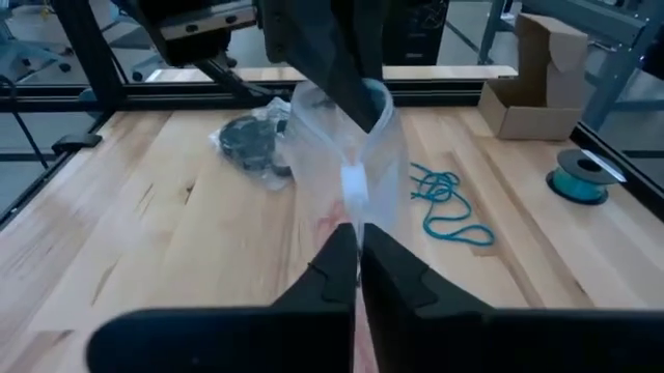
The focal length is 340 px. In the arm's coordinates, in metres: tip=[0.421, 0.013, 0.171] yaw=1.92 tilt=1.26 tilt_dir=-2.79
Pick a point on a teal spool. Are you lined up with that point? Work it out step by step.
Teal spool: at (582, 173)
Going straight down, the gripper lands: below the image
Error right in the image ≈ 0.277 m
Error up in the image ≈ 0.238 m
Image right, in the arm's axes = (cos(yaw), sin(yaw)) = (cos(1.92), sin(1.92)) = (-0.342, 0.940)
Image up, in the arm's axes = (-sin(yaw), cos(yaw)) = (-0.940, -0.342)
Move = error right × image right + error up × image up = 0.277 × (-0.342, 0.940) + 0.238 × (-0.940, -0.342) = (-0.318, 0.179) m
New position = tip + move = (0.421, 0.013) + (-0.318, 0.179) = (0.103, 0.192) m
Distance to move = √((-0.318)² + 0.179²) = 0.365 m
Lined up (within 0.02 m)? 0.365 ≥ 0.02, so no
